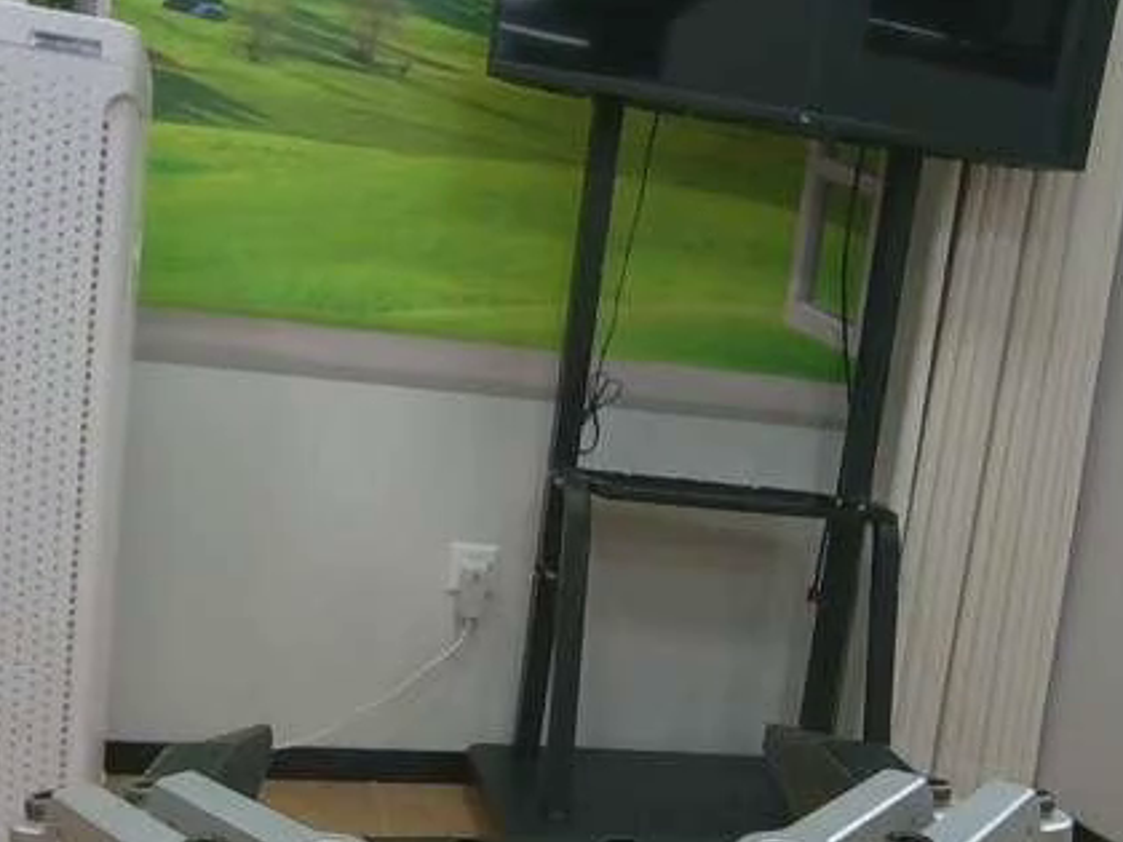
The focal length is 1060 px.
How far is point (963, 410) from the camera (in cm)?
180.3
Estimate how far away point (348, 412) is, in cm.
173.1
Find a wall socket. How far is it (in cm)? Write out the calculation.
Location: (471, 581)
Opposite edges: (467, 619), (475, 545)
Apparent span = √((475 − 467)² + (619 − 545)²) = 74 px
Physical span ≈ 12.9 cm
Distance from the camera = focal length × physical span / apparent span = 1060 × 12.9 / 74 = 184.8 cm
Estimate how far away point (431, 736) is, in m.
1.854
